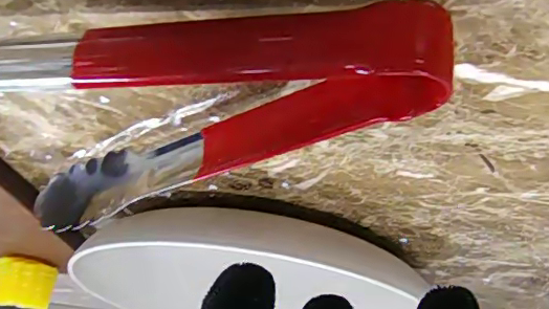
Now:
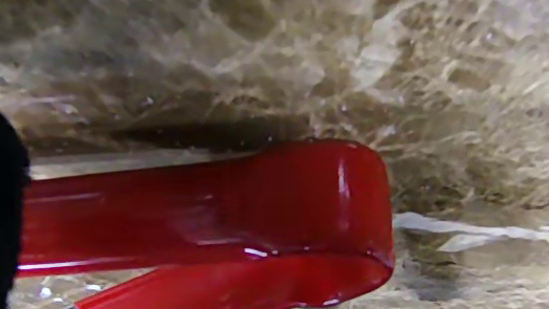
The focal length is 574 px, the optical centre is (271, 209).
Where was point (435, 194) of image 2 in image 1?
[487, 49]
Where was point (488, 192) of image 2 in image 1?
[526, 49]
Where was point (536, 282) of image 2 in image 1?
out of view
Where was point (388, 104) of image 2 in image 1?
out of view
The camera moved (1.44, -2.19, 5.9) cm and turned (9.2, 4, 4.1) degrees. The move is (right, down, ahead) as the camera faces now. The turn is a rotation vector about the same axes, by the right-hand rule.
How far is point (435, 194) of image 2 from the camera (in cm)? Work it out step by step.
Match in image 1: (487, 49)
Lens distortion: small
With the camera's turn undone = (487, 49) rotated by (-9.2, -4, -4.1) degrees = (428, 135)
Parallax in y = 135 - 194 = -59 px
Pixels from centre = 135 - 209 = -74 px
Depth = (focal length * move down - pixels from centre * move ahead) / parallax = (574 * (-2.19) - (-74) * 5.9) / (-59) = (-1257.06 - (-436.6)) / (-59) = -820.46 / (-59) = 13.9 cm
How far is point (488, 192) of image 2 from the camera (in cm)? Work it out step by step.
Match in image 1: (526, 49)
Lens distortion: small
With the camera's turn undone = (526, 49) rotated by (-9.2, -4, -4.1) degrees = (464, 133)
Parallax in y = 133 - 192 = -59 px
Pixels from centre = 133 - 209 = -76 px
Depth = (focal length * move down - pixels from centre * move ahead) / parallax = (574 * (-2.19) - (-76) * 5.9) / (-59) = (-1257.06 - (-448.4)) / (-59) = -808.66 / (-59) = 13.7 cm
